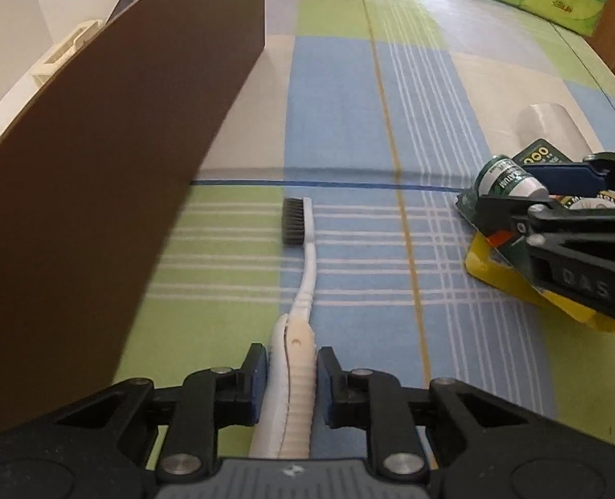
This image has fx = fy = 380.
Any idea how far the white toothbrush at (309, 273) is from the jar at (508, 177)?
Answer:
About 119 mm.
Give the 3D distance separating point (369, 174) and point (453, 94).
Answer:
About 129 mm.
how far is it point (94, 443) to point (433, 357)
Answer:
About 160 mm.
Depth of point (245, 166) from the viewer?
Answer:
About 232 mm.
